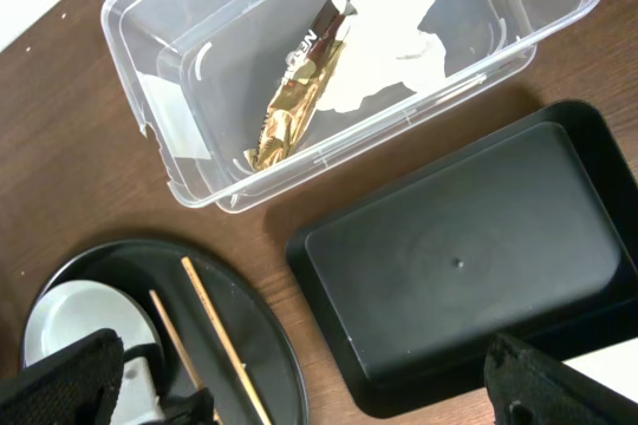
* **L/R offset to the shallow black rectangular tray at (508, 242):** 180 mm right
